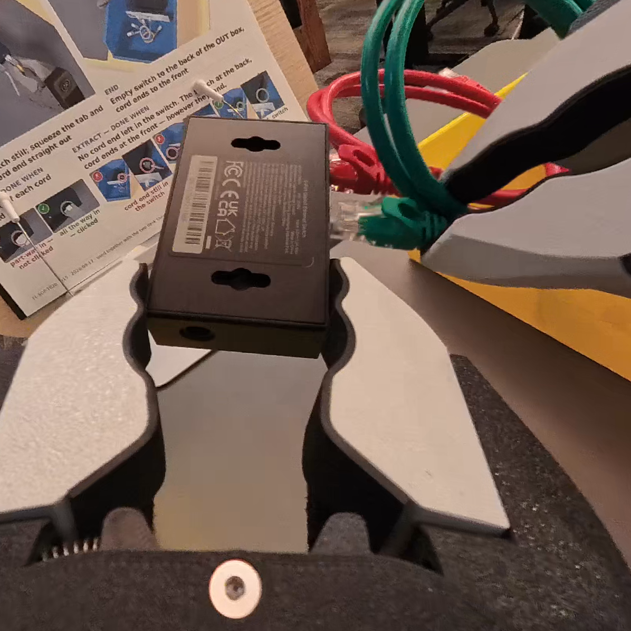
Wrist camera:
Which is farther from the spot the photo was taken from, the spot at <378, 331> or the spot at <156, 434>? The spot at <378, 331>
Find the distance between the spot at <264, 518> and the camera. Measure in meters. 0.307 meters
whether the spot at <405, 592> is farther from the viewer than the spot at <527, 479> Nope
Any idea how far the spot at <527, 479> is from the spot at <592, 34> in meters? 0.110 meters
